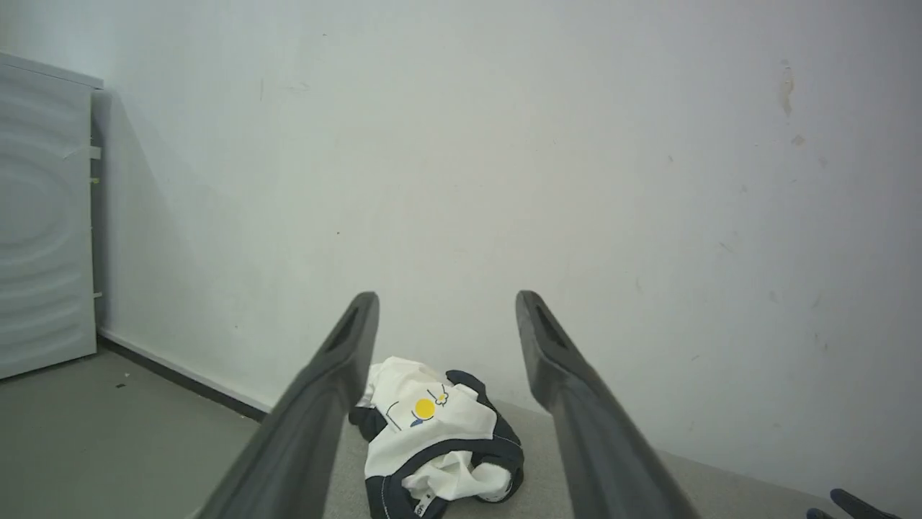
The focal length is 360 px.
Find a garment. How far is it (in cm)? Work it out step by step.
Position in the image: (446, 456)
Edges: (369, 447), (502, 417)
Size in the image = sqrt((502 - 369)^2 + (447 - 417)^2) = 136 px
Real size: about 14.3 cm
Distance = focal length * real size / size in the image = 360 * 14.3 / 136 = 37.9 cm
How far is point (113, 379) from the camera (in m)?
1.047
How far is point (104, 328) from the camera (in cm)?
115.1
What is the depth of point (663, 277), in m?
0.594
